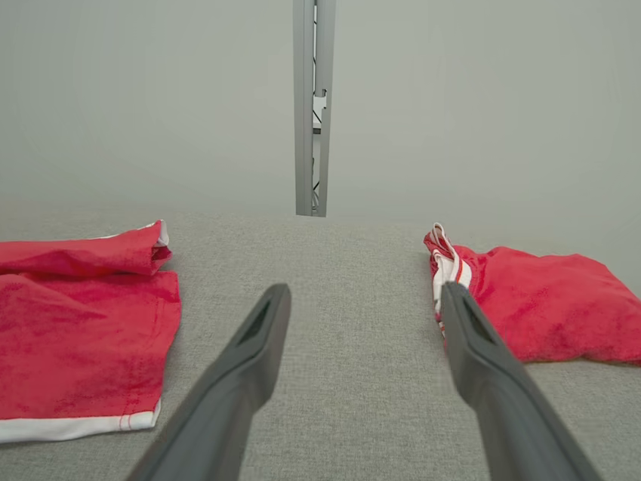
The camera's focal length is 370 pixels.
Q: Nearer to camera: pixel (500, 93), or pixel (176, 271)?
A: pixel (176, 271)
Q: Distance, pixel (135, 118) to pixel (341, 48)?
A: 414 mm
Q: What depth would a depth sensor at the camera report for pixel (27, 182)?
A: 809 mm
